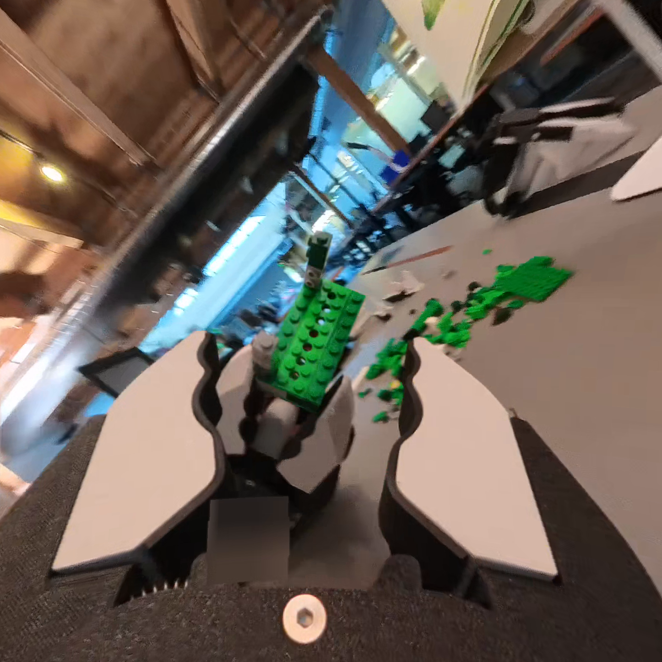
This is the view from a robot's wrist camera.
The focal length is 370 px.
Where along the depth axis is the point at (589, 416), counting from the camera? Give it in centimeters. Roughly 20.1 centimeters.
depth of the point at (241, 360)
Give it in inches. Approximately 6.8 inches.
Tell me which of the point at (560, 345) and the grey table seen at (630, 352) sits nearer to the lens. The grey table seen at (630, 352).
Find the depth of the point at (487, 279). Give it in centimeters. The point at (487, 279) sits about 44.7 centimeters away.
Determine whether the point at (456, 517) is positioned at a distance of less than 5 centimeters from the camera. Nope.
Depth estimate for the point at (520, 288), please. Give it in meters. I'd say 0.351 meters.
